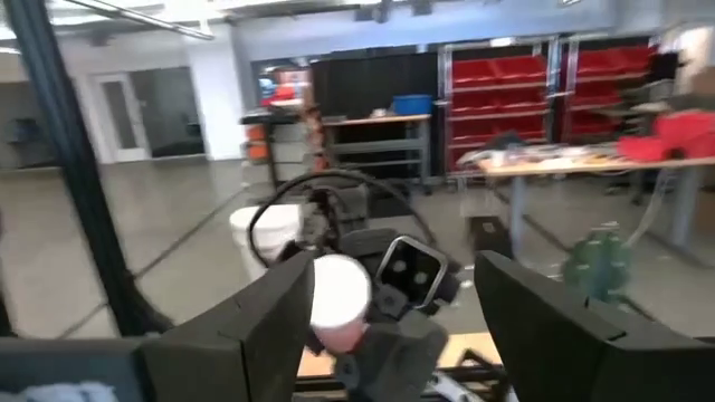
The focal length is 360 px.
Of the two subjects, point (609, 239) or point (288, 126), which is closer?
point (609, 239)

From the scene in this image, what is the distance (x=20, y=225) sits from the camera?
4211mm

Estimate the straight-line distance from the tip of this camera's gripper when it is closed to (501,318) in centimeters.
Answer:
3.3

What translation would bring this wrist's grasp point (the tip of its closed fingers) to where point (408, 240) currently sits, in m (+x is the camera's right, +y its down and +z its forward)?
(0.028, 0.011, 0.173)

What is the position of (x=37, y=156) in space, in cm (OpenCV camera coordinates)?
(-418.9, -60.1, 464.5)

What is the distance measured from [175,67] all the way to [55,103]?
5353mm

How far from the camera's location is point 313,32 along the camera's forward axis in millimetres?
4631

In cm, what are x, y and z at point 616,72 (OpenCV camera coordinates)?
(279.2, -142.3, 387.1)

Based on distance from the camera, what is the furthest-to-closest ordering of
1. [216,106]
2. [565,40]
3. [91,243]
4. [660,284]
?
[216,106] > [565,40] > [660,284] > [91,243]

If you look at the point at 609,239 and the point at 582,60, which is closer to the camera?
the point at 609,239

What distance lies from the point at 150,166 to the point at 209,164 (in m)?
0.85

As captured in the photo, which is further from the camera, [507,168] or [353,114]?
[353,114]

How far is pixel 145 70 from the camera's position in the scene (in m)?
4.98

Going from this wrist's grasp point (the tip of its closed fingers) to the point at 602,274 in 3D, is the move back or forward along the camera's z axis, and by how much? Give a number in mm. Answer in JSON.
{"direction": "forward", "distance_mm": 294}

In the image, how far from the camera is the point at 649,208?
125.36 inches

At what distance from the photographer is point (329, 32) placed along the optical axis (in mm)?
4595

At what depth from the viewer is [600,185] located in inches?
160.86

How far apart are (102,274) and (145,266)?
2885mm

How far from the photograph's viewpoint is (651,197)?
3418mm

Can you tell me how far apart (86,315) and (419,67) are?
152.66 inches

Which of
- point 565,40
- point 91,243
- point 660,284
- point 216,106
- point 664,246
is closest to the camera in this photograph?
point 91,243

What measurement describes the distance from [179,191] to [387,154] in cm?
299.4

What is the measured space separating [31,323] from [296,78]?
103.07 inches

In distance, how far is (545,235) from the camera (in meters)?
3.02

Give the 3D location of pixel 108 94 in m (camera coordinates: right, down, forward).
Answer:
(-3.510, -1.526, 5.009)

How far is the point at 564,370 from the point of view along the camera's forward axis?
66 mm

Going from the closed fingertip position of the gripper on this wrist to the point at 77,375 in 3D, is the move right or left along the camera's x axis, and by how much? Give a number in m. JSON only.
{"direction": "left", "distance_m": 0.038}
